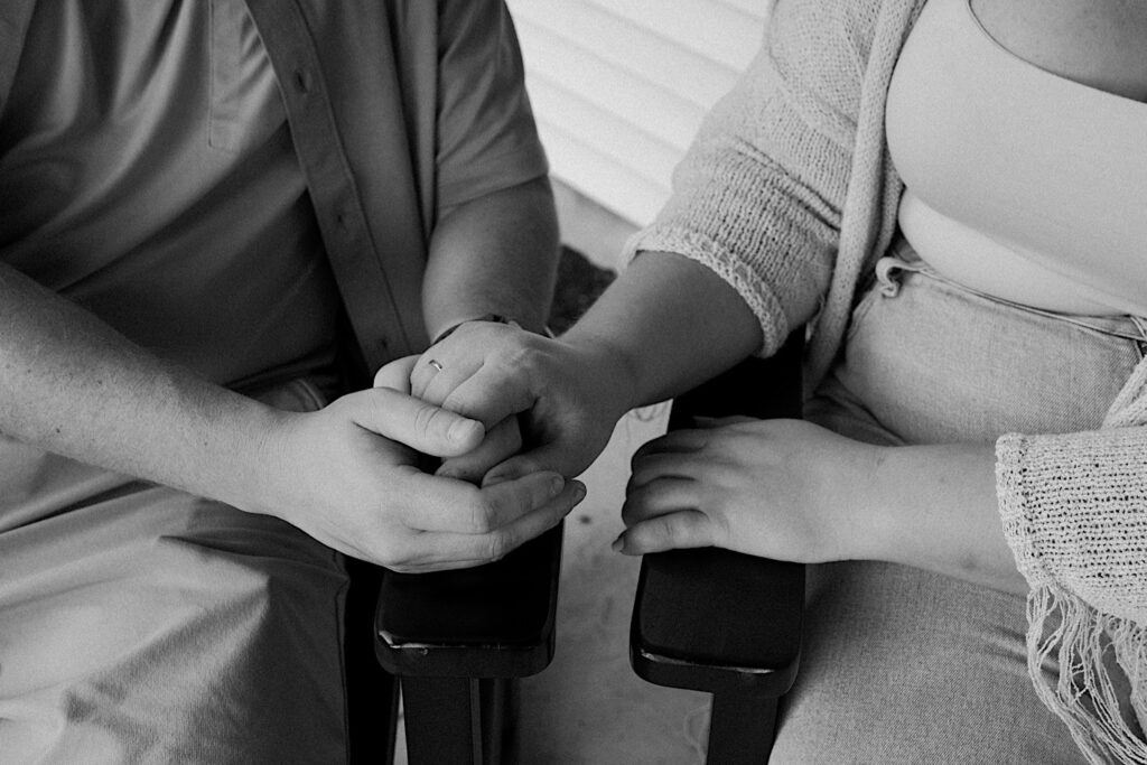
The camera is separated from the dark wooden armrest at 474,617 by 107.1 cm.
